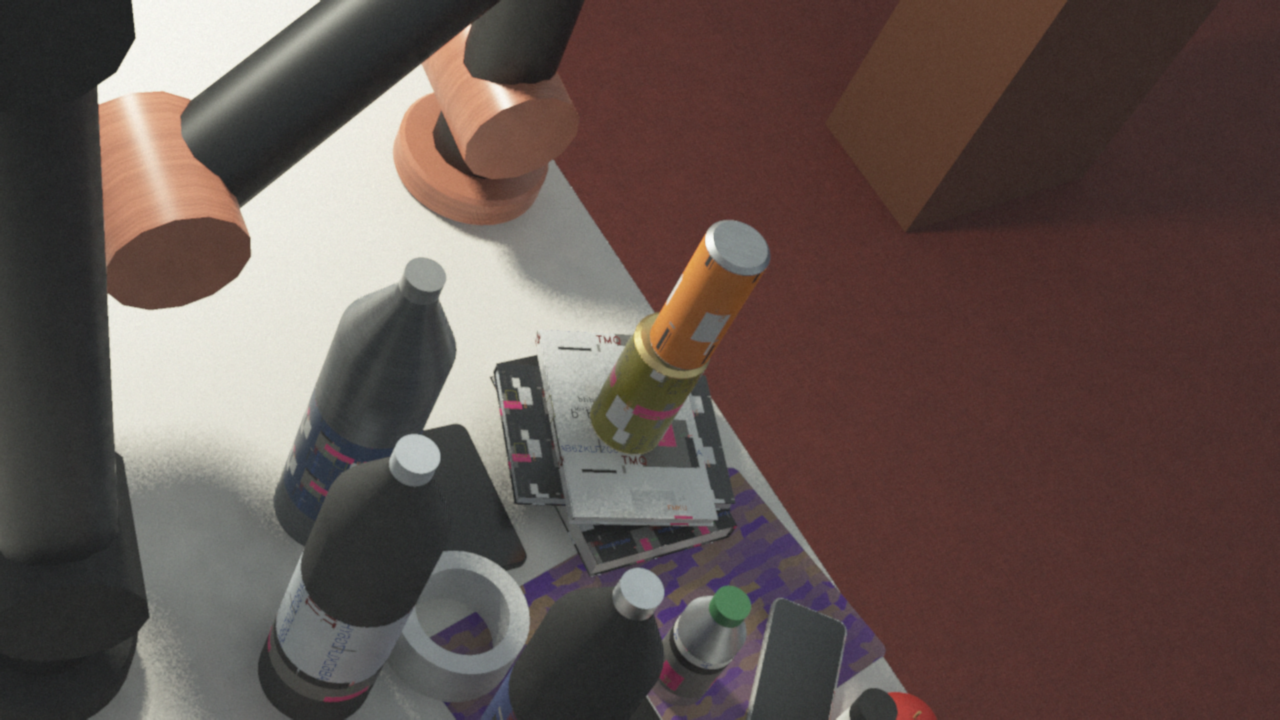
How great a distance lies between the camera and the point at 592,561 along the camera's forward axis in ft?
5.48

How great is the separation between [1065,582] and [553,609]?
1623mm

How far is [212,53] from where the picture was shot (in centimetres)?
187.5

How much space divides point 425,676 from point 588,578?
7.53 inches

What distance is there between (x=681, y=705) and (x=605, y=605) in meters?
0.34

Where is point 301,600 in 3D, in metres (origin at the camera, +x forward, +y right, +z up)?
(1.412, -0.237, -0.169)

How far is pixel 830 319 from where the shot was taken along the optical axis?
2.98 m

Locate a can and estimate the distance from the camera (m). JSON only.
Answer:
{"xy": [709, 294], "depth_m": 1.543}

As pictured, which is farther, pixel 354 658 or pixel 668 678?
pixel 668 678

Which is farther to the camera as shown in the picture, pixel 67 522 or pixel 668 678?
pixel 668 678

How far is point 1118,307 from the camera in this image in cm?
321.5

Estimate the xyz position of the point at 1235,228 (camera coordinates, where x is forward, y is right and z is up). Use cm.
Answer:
(343.6, 101.5, 22.4)

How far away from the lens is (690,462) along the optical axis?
1725 millimetres

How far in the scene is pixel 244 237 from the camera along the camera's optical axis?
4.788ft

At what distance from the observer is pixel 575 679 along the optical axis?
133.2cm

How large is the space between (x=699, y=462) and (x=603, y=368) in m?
0.12

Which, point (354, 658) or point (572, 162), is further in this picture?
point (572, 162)

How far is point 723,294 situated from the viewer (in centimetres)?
153.9
